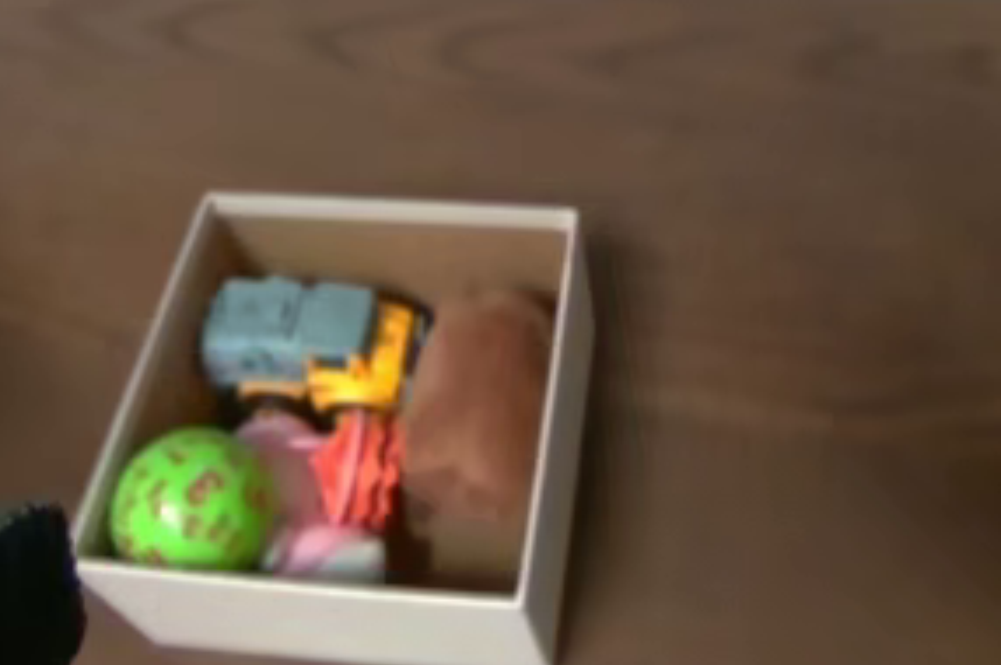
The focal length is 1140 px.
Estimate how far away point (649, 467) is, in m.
0.56
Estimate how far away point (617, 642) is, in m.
0.51
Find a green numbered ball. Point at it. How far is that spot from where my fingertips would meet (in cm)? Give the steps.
Where the fingertips would meet: at (596, 605), depth ≈ 9.5 cm
Green numbered ball: at (194, 502), depth ≈ 45.5 cm
Forward = object depth − fingertip depth = 45.5 − 9.5 = 36.0 cm
Right of the fingertips ≈ -16.2 cm
Down from the fingertips ≈ 9.2 cm
Total distance = √(forward² + right² + down²) = √(36.0² + (-16.2)² + 9.2²) = 40.5 cm
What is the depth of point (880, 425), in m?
0.57
